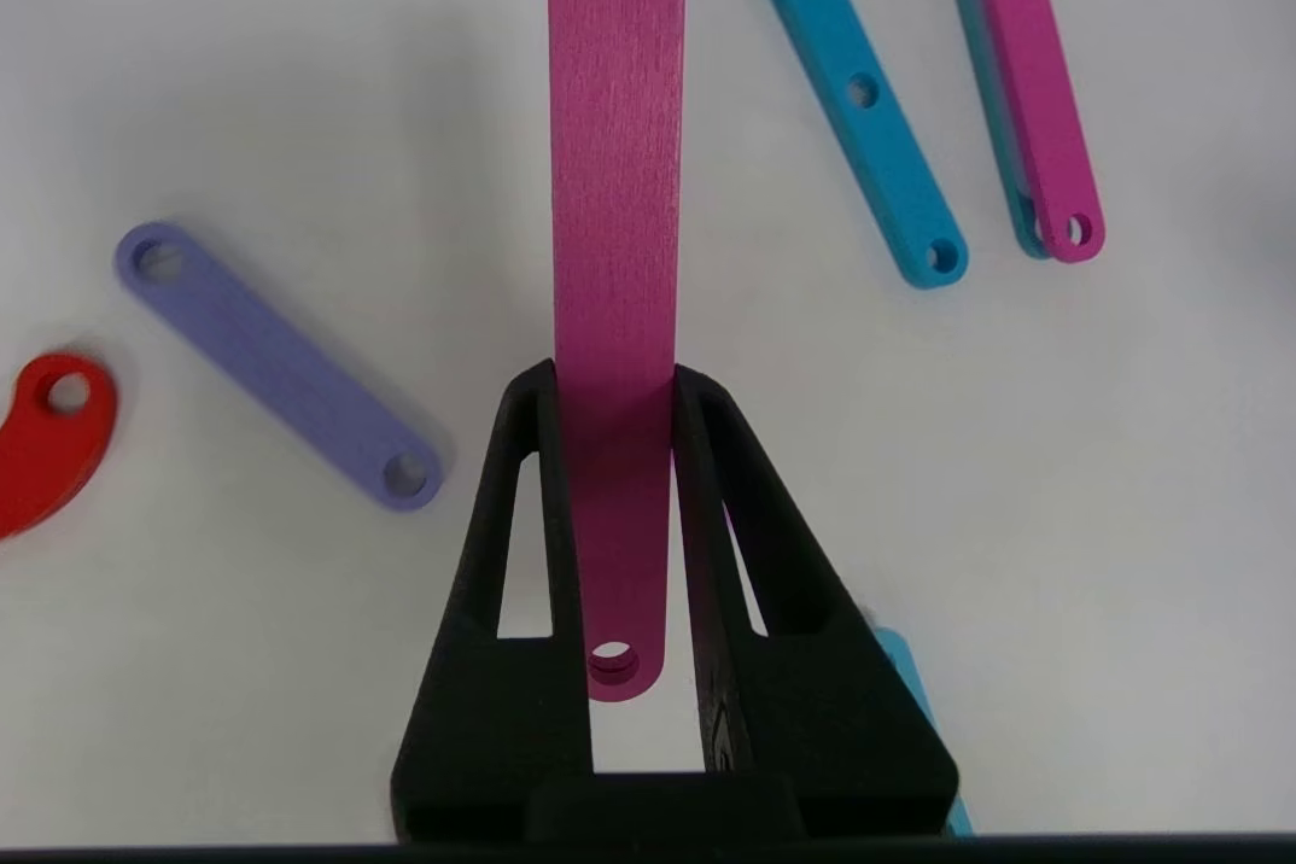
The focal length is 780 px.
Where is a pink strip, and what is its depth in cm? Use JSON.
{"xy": [618, 35], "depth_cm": 10.1}
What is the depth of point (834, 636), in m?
0.079
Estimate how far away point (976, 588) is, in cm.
22.7
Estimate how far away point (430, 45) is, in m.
0.196
